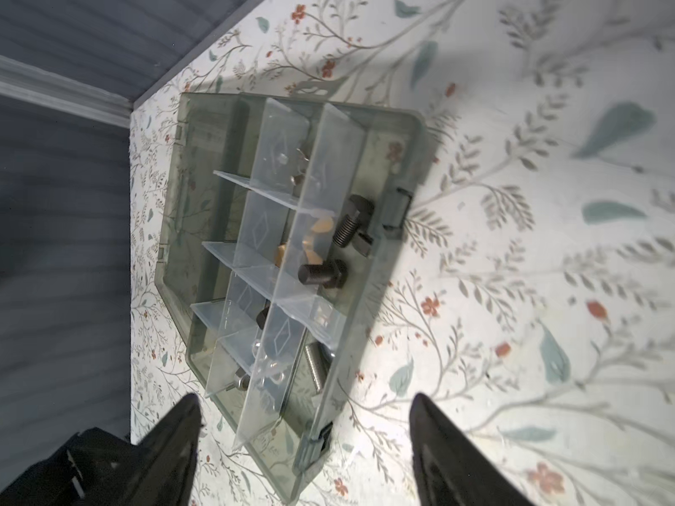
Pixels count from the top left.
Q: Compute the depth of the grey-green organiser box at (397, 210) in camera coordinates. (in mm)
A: 184 millimetres.
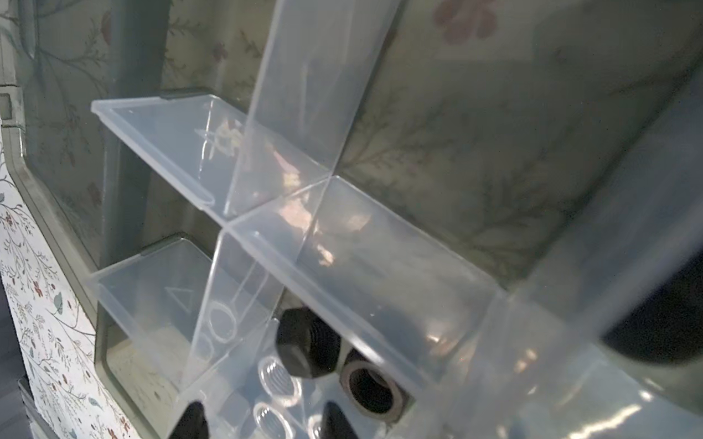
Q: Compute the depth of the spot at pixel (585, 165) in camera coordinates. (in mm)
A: 104 millimetres.
